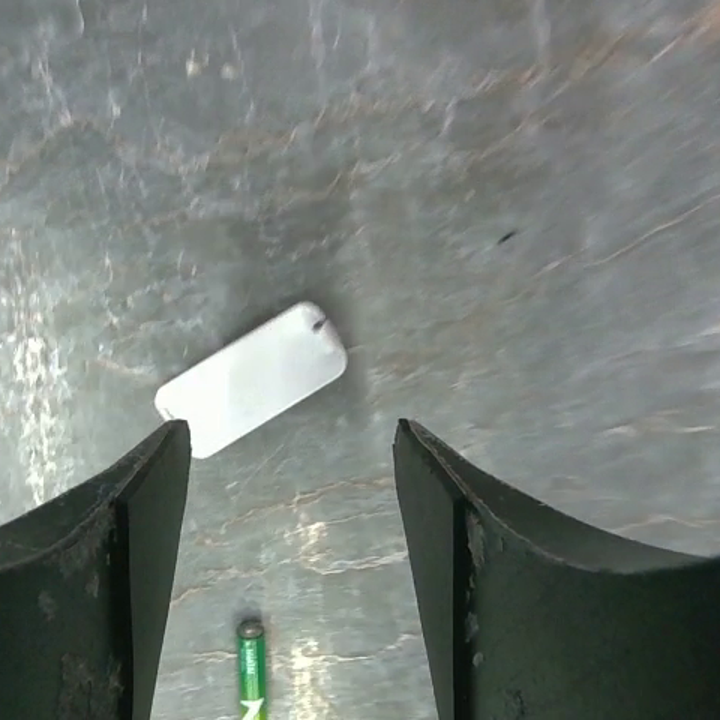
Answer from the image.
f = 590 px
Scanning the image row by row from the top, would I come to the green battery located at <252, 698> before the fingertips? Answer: no
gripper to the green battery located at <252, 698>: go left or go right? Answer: left
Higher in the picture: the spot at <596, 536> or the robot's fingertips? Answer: the robot's fingertips
